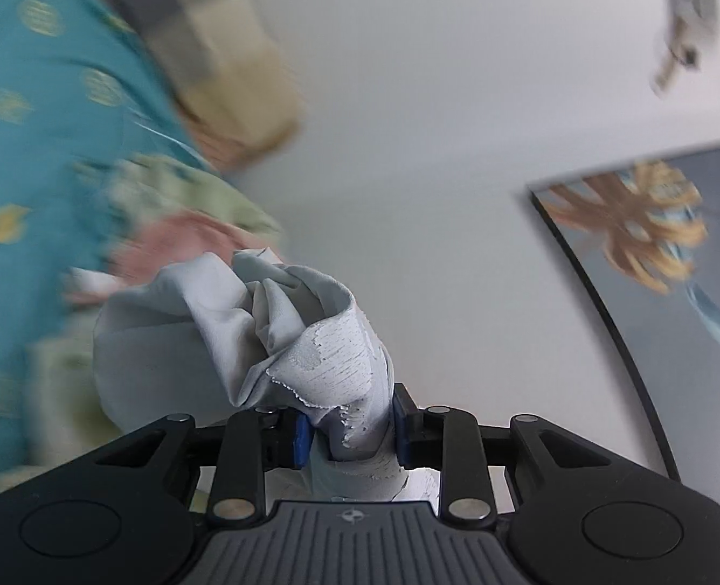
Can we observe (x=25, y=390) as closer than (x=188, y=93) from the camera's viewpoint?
Yes

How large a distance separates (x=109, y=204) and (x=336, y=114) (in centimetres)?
70.9

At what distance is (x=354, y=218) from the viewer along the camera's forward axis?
3.692 ft

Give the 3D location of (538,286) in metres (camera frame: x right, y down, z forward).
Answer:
(0.379, -0.013, 0.794)

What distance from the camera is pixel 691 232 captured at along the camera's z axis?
2.303ft

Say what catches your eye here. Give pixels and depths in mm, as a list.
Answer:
- checked pillow (203,39): 665 mm
- crumpled white garment (219,329): 119 mm

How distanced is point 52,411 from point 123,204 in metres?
0.394

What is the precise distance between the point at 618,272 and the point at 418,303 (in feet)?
1.477

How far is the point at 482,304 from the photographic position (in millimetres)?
815

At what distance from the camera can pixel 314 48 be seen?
2.961 ft

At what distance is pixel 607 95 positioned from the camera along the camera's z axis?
1.023 metres

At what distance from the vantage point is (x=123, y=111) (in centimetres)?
56.4

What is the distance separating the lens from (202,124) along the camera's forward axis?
0.763 m

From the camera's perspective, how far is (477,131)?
43.96 inches

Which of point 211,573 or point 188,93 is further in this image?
point 188,93

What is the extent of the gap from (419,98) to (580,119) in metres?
0.559

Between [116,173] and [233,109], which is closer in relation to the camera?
[116,173]

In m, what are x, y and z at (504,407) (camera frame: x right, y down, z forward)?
(0.258, 0.204, 0.663)
